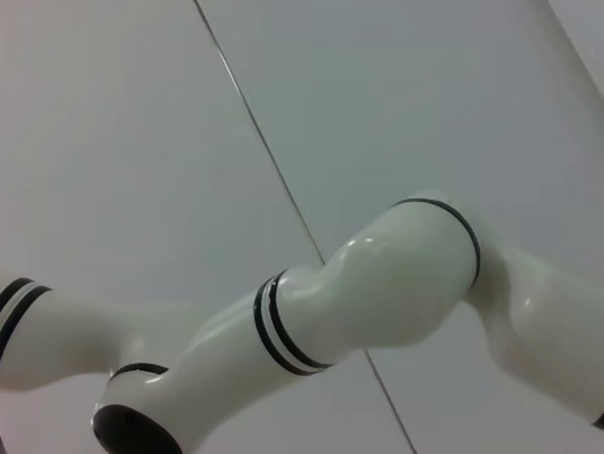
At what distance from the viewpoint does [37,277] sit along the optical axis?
92.6cm

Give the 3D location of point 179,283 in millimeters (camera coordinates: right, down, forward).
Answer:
(-142, 66, 920)

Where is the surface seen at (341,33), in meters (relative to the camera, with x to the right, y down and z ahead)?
(0.048, -0.235, 0.960)

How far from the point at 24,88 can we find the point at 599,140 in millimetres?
688

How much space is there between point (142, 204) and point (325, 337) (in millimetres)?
517

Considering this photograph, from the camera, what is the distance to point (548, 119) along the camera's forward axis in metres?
0.94

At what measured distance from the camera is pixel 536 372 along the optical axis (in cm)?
46.7

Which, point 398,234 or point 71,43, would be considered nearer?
point 398,234

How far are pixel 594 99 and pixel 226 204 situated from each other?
455 mm

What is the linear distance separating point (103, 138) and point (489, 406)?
1.795 ft

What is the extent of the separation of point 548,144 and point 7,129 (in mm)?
643

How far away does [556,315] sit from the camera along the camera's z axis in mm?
462

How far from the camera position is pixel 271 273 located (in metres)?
0.92

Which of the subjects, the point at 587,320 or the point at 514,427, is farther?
the point at 514,427

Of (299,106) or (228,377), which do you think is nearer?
(228,377)

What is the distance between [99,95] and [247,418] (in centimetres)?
41.9

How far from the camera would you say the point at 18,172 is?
94.6cm

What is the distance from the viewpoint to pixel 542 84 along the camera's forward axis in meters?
0.94

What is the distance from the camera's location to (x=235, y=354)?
1.609 ft

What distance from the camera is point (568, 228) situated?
920 mm

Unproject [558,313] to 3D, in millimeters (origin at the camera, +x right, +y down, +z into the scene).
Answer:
(151, 51, 462)
